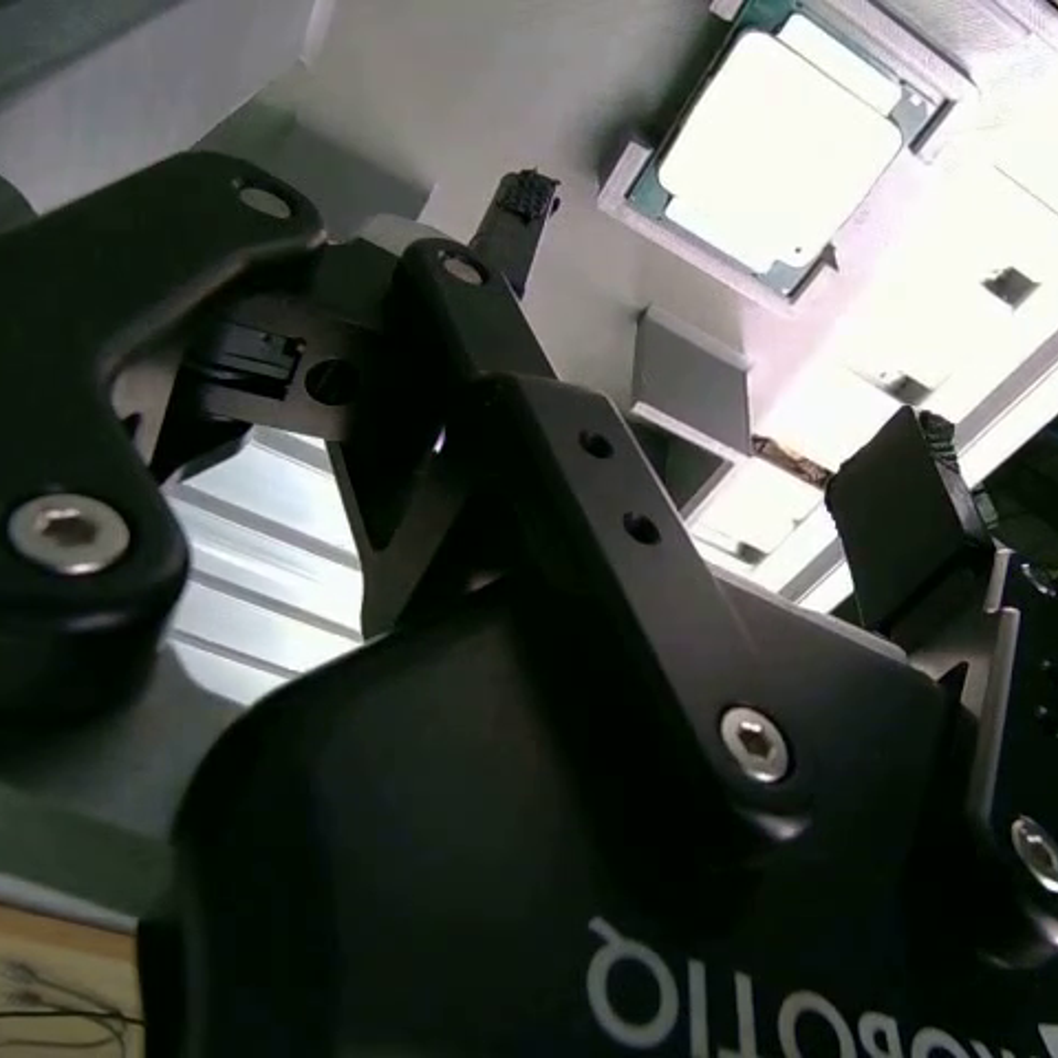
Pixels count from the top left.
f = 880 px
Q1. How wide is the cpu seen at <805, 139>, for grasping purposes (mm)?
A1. About 45 mm

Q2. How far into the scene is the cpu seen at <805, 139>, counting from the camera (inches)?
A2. About 7.5 in

